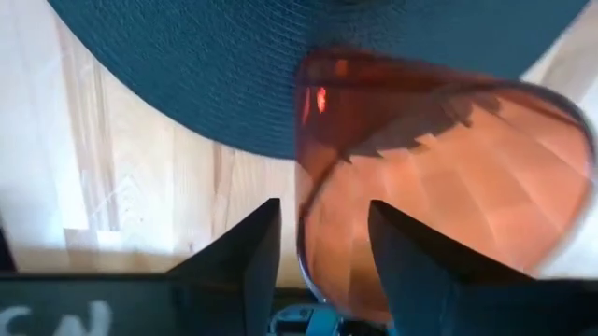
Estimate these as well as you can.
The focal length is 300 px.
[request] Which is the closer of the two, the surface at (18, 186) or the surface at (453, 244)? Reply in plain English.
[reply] Looks like the surface at (453, 244).
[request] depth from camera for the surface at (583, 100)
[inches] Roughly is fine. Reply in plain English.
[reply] The camera is 10 in from the surface at (583, 100).
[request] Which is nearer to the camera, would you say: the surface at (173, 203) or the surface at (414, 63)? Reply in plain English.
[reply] The surface at (414, 63) is closest.
